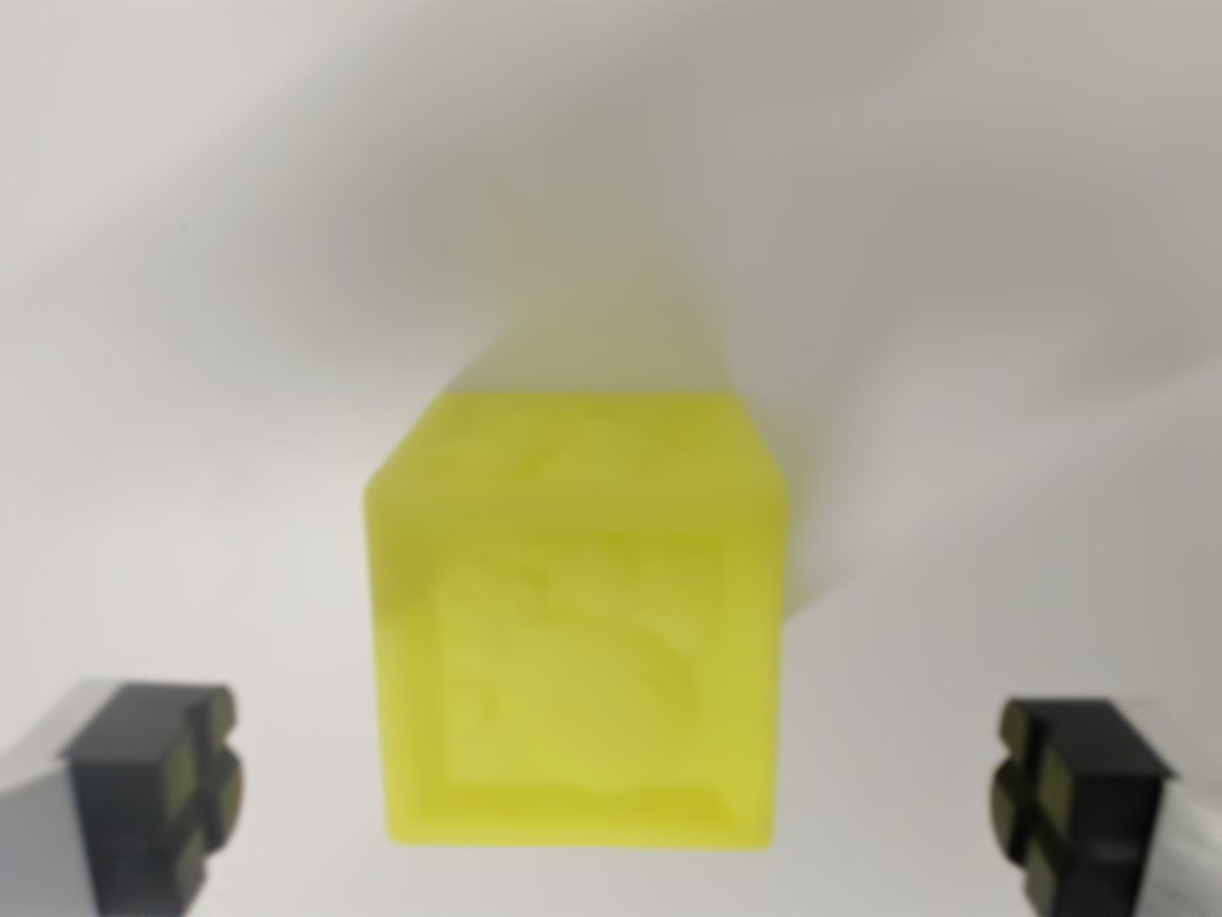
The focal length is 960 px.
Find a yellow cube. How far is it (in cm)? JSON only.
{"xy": [579, 549], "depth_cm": 12.8}
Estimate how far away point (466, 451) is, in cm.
14.2
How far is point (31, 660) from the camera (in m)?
0.189
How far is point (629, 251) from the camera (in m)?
0.166
